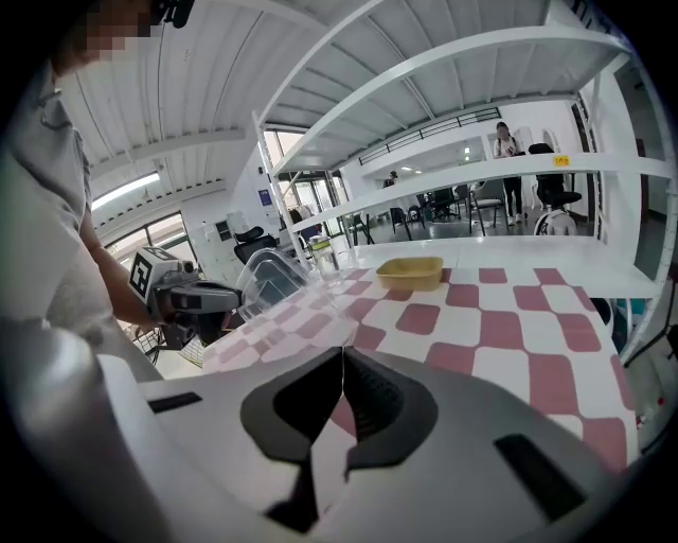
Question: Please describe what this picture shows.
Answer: A wide-angle view from a gripper shows a table with a checkered covering, a yellow container and a clear plastic container, beside a person holding another gripper, with white shelving and people in the room beyond.

Question: delta depth pixel column 471, row 150 vs pixel column 412, row 278? Report lengths in centimeters.
Answer: About 314.9 centimetres

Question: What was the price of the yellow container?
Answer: The photo cannot tell.

Question: which of the container seen at column 269, row 277 and pixel column 428, row 202 does the camera see from farther away
Answer: Pixel column 428, row 202

Question: camera distance: pixel column 435, row 234 less than pixel column 329, row 213? Answer yes or no.
Answer: No

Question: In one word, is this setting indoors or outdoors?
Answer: Indoors

